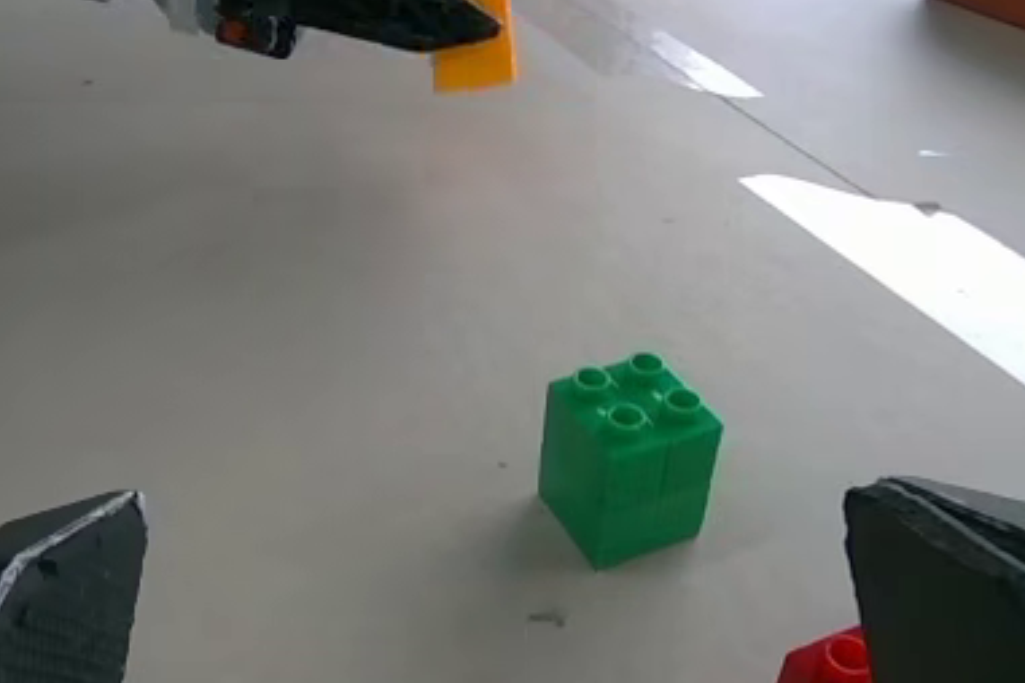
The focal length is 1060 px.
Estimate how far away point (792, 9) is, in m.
0.565
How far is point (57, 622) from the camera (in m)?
0.080
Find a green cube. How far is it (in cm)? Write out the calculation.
Location: (630, 436)
Opposite edges: (600, 369), (661, 544)
Span in the image = √((661 - 600)² + (544 - 369)²) = 185 px
Real span ≈ 4.5 cm
Distance = focal length · real span / span in the image = 1060 · 4.5 / 185 = 25.8 cm
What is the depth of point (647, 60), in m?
0.510
